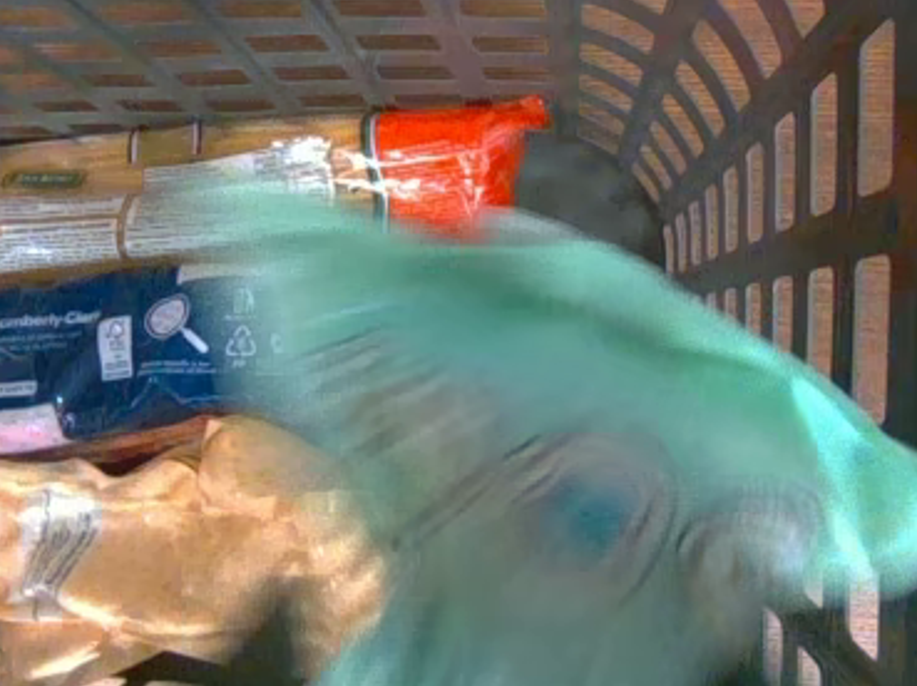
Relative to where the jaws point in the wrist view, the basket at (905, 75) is 2.2in up.
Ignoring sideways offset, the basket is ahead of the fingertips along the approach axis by 1.8in.
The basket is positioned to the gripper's right.
